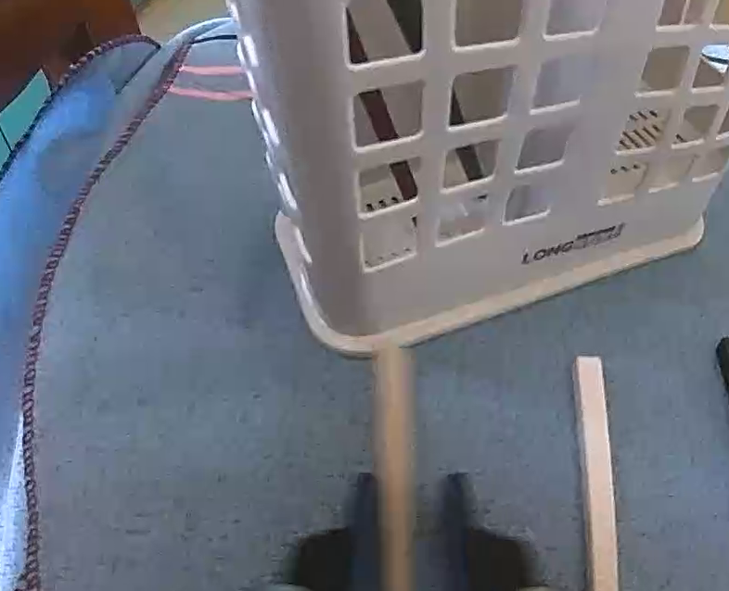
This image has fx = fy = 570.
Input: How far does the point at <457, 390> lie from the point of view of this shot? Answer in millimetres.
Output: 139 mm or so.
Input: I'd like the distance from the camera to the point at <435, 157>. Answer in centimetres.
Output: Somewhere near 10.5 cm.
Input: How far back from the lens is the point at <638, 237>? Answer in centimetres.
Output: It's about 15.2 cm away.
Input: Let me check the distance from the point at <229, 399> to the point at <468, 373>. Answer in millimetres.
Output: Best guess: 60 mm.
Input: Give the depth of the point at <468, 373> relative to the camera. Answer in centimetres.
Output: Close to 14.1 cm.
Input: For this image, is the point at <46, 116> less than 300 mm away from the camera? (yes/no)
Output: Yes.
